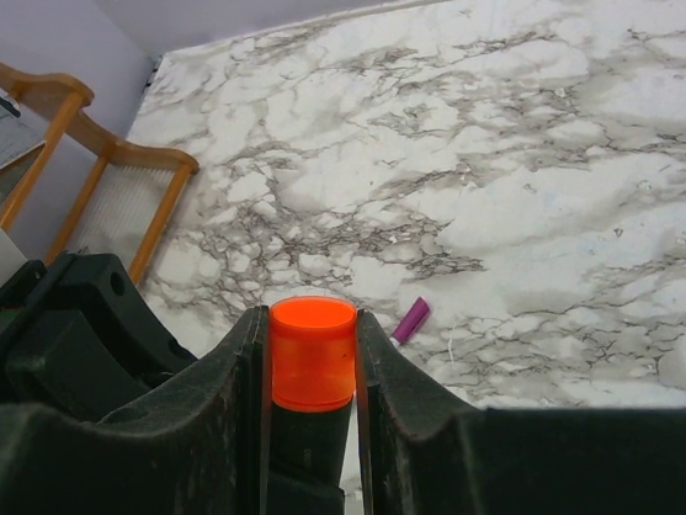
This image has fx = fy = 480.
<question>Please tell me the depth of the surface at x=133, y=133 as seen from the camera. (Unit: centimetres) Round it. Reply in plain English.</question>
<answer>The range from the camera to the surface at x=133, y=133 is 72cm.</answer>
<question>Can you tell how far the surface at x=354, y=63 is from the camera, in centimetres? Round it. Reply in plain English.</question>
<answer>Looking through the camera, the surface at x=354, y=63 is about 58cm away.</answer>
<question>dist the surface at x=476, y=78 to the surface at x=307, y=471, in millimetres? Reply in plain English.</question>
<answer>The distance from the surface at x=476, y=78 to the surface at x=307, y=471 is 444mm.</answer>
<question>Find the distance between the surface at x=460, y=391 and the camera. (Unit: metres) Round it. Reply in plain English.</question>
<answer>The depth of the surface at x=460, y=391 is 0.38m.</answer>
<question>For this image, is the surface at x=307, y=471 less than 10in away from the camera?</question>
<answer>yes</answer>
